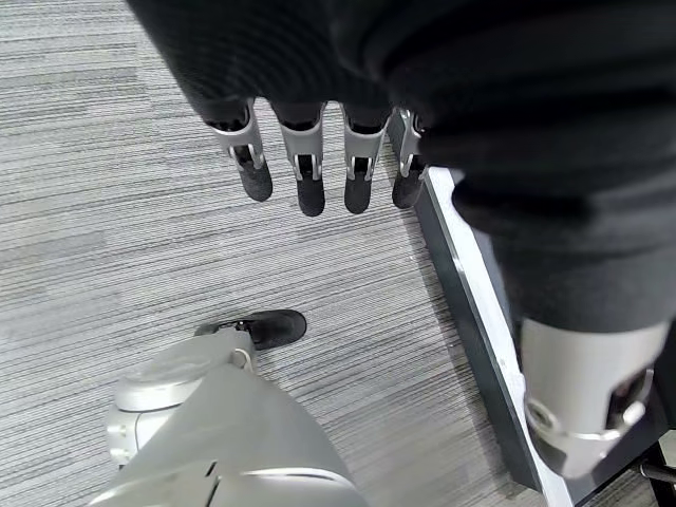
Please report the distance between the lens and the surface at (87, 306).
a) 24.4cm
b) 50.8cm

b

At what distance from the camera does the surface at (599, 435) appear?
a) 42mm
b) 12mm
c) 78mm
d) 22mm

c

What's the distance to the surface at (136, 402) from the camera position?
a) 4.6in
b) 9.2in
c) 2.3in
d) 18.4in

b

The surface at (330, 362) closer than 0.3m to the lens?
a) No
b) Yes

a

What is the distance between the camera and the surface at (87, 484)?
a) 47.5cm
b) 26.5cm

a

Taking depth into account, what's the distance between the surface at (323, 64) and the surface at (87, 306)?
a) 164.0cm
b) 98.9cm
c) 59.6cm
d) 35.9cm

c

